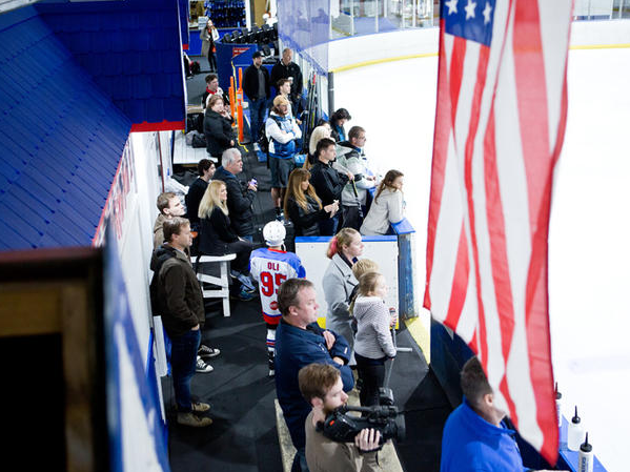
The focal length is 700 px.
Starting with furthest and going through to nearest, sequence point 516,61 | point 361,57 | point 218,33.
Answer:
point 218,33, point 361,57, point 516,61

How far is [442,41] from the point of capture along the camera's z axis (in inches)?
100

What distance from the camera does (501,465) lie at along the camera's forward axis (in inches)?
111

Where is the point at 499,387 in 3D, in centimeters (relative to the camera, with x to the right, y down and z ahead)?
(59, 48, 222)

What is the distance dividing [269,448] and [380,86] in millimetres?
15258

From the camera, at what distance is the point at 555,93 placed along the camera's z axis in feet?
5.78

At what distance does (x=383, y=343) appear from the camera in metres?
4.84

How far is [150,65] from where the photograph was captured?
5.45 meters

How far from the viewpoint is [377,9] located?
2367 cm

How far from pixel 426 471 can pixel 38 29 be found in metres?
4.07

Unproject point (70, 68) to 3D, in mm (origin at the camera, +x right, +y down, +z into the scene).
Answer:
(-1722, -1180, 4974)

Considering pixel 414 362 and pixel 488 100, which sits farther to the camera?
pixel 414 362

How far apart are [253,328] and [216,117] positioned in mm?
4537

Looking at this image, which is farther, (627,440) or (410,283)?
(410,283)

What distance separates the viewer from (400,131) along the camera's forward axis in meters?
14.3

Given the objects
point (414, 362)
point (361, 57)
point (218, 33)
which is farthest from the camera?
point (218, 33)

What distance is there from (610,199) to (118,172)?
811cm

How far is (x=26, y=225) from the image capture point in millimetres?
2571

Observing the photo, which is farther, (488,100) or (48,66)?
(48,66)

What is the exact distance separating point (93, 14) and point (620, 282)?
19.1 feet

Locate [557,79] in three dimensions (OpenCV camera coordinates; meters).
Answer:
(0.61, -0.39, 1.75)

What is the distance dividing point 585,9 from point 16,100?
988 inches

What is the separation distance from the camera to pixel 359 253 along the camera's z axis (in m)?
5.47
